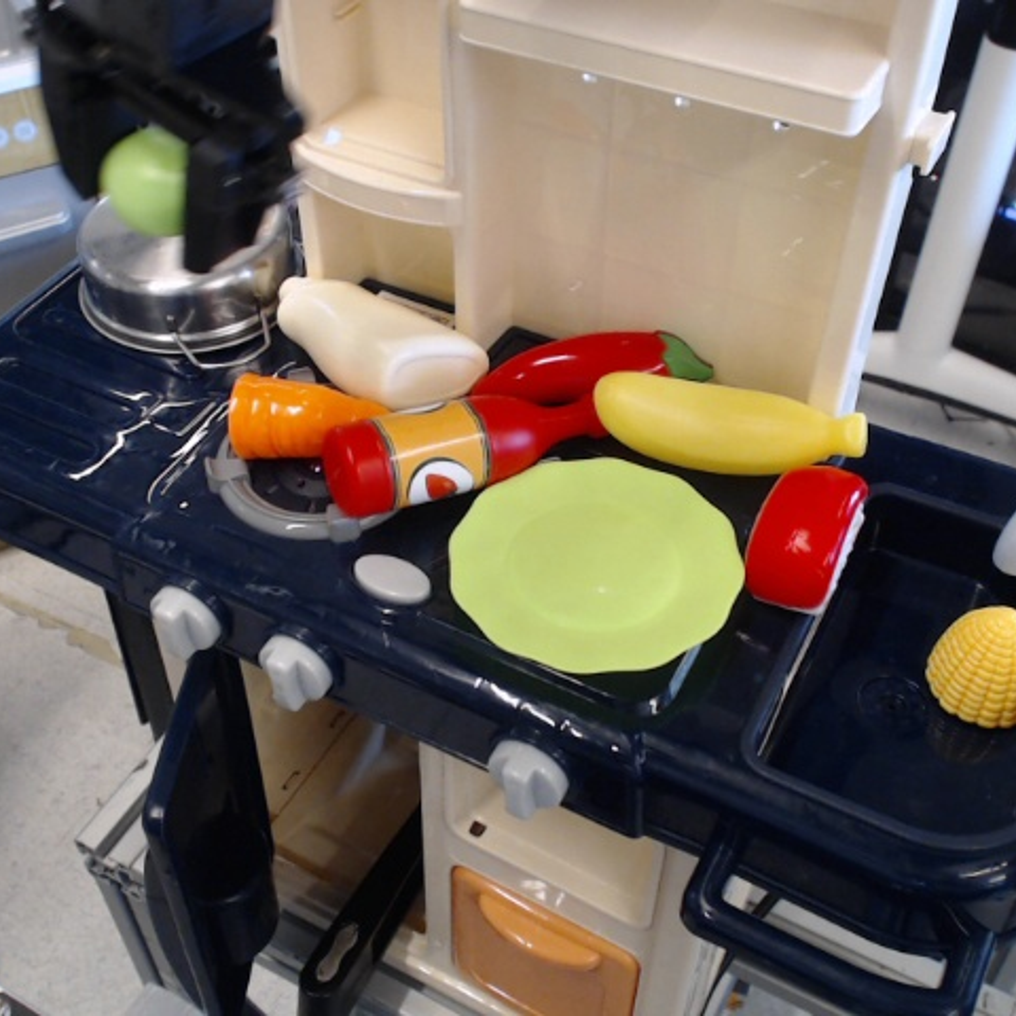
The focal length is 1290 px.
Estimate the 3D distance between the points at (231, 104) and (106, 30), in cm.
4.2
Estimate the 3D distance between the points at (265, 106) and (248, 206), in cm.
5.1
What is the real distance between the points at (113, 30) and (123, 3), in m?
0.011
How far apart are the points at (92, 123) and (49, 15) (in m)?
0.032
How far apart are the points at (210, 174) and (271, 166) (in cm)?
1.8
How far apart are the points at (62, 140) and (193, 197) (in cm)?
5.3
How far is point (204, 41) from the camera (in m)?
0.358
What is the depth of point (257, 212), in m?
0.404
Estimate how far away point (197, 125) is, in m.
0.374
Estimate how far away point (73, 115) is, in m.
0.387
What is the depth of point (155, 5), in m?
0.343
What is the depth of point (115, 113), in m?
0.404
